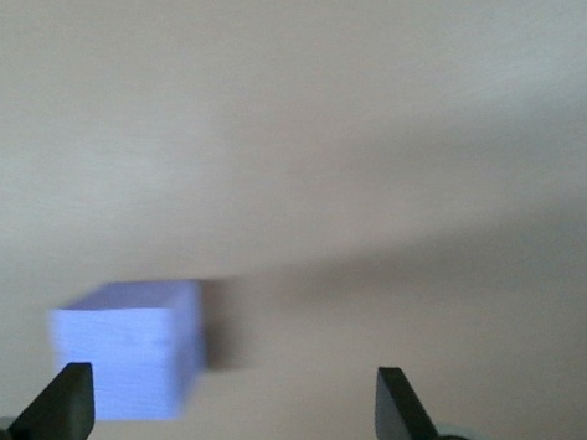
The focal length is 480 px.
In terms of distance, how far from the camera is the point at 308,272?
0.295 meters

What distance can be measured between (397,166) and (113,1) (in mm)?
195

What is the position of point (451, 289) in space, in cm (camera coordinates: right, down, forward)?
(9.4, 4.1, 29.4)

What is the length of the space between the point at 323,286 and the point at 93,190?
154 millimetres

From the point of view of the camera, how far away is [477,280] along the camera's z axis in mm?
293

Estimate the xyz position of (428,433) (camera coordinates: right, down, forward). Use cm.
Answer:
(3.3, 5.2, 11.9)

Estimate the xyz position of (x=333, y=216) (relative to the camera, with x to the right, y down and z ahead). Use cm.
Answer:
(2.3, -0.2, 29.0)

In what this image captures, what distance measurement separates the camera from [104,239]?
29.5 cm

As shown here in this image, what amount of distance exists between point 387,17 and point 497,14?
0.061m

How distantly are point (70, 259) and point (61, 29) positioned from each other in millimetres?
142

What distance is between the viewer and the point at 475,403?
0.303 m

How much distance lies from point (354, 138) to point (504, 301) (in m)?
0.133

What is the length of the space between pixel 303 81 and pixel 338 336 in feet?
0.511

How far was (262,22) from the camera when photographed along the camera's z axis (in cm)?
27.6

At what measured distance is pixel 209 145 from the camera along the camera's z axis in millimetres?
286

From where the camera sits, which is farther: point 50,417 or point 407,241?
point 407,241

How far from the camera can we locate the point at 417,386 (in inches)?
11.91

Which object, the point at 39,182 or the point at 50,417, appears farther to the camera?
the point at 39,182

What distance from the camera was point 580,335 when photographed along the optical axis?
11.65 inches

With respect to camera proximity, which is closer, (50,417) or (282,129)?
(50,417)

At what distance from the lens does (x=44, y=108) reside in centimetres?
28.5
